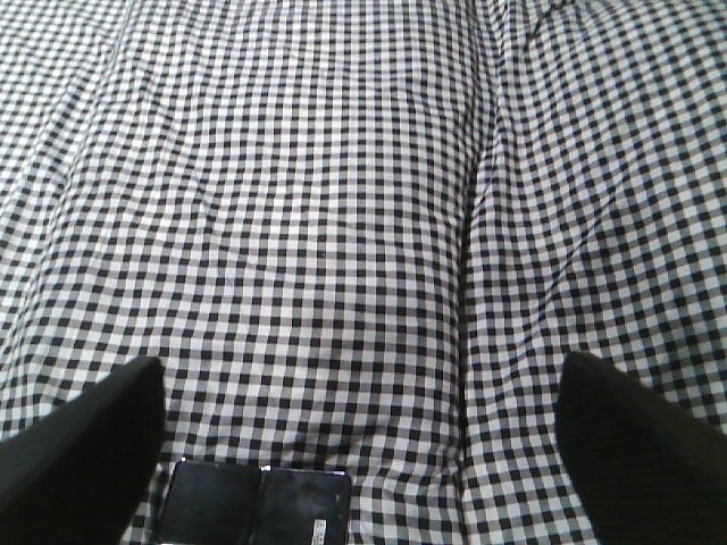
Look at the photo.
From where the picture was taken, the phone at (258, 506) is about 51.5 cm away.
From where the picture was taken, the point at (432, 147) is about 69.9 cm away.
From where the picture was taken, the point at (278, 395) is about 53.8 cm away.
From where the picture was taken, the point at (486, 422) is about 58.9 cm away.
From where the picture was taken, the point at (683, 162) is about 63.0 cm away.
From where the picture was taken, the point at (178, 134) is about 71.1 cm away.
